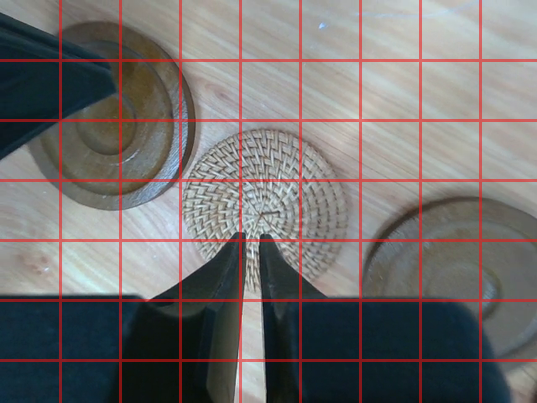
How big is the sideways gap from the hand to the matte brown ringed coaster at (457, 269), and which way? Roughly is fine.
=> 11 cm right.
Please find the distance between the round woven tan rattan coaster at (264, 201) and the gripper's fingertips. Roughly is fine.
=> 5 cm.
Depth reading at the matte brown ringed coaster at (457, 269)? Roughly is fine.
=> 18 cm.
